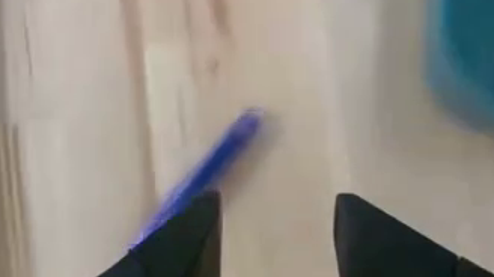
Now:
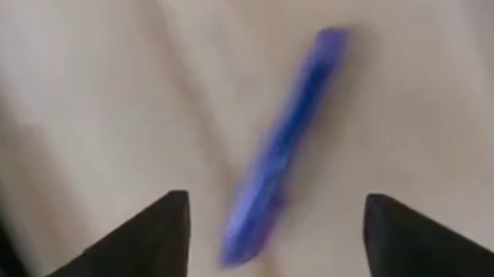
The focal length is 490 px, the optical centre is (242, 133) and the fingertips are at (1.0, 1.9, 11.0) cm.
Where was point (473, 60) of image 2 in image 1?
[342, 163]
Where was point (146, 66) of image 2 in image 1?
[118, 106]
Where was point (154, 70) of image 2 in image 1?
[123, 109]
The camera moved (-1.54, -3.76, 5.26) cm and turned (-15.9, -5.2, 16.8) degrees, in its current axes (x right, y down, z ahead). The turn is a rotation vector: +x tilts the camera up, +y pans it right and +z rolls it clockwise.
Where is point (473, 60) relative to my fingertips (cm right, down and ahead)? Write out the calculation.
In image 1: (342, 163)
Lens distortion: small
Corrected for the turn = (342, 163) rotated by (15.9, 5.2, -16.8) degrees = (377, -13)
Disparity in x = 377 − 473 = -96 px
Pixels from centre = 377 − 242 = 135 px
Depth = (focal length × move right − pixels from centre × move ahead) / disparity = (490 × (-1.54) − 135 × 5.26) / (-96) = (-754.6 − 710.1) / (-96) = -1464.7 / (-96) = 15.3 cm
Right of the camera = (x − centre x) × depth / focal length = (473 − 242) × 15.3 / 490 = 7.2 cm
Down from the camera = (y − centre y) × depth / focal length = (60 − 133) × 15.3 / 490 = -2.3 cm
Offset = (right, down, depth) − fingertips = (7.2, -2.3, 15.3) − (1.0, 1.9, 11.0) = (6.2, -4.2, 4.3) cm
Would closing now pinch that exact spot? no
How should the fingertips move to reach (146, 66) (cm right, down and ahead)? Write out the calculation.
In image 1: (118, 106)
Lens distortion: small
Corrected for the turn = (118, 106) rotated by (15.9, 5.2, -16.8) degrees = (137, 0)
Disparity in y = 0 − 66 = -66 px
Pixels from centre = 0 − 133 = -133 px
Depth = (focal length × move down − pixels from centre × move ahead) / disparity = (490 × (-3.76) − (-133) × 5.26) / (-66) = (-1842.4 − (-699.58)) / (-66) = -1142.82 / (-66) = 17.3 cm
Right of the camera = (x − centre x) × depth / focal length = (146 − 242) × 17.3 / 490 = -3.4 cm
Down from the camera = (y − centre y) × depth / focal length = (66 − 133) × 17.3 / 490 = -2.4 cm
Offset = (right, down, depth) − fingertips = (-3.4, -2.4, 17.3) − (1.0, 1.9, 11.0) = (-4.4, -4.3, 6.3) cm
Would closing now pinch that exact spot? no
